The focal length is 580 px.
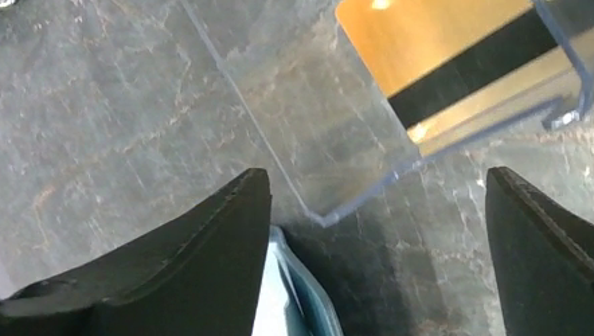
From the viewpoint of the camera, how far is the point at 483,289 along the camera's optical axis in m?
0.22

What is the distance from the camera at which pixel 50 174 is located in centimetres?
51.2

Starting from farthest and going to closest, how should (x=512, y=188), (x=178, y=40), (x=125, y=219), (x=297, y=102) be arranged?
(x=125, y=219)
(x=178, y=40)
(x=297, y=102)
(x=512, y=188)

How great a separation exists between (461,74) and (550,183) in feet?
0.15

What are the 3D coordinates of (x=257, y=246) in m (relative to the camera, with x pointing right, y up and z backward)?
(-0.008, -0.017, -0.134)

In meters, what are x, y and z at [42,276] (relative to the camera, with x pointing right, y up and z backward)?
(-0.263, -0.111, -0.667)

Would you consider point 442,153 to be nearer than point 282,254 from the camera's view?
Yes

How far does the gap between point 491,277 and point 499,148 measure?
56 mm

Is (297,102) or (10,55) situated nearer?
(297,102)

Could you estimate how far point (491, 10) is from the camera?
15.5 centimetres

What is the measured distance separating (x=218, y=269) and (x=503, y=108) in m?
0.10

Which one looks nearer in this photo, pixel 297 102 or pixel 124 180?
pixel 297 102

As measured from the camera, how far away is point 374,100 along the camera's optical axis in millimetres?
218

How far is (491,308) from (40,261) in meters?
0.54

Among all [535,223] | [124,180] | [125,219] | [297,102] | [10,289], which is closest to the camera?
[535,223]

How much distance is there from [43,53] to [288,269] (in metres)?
0.27

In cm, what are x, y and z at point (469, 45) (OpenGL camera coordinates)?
(5.1, 3.6, -16.4)

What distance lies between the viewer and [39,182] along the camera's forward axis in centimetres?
53.9

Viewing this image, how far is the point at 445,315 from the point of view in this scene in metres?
0.24

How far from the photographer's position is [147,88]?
336mm

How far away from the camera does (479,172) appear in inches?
7.74

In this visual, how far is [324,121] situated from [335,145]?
0.037ft

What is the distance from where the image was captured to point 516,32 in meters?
0.15
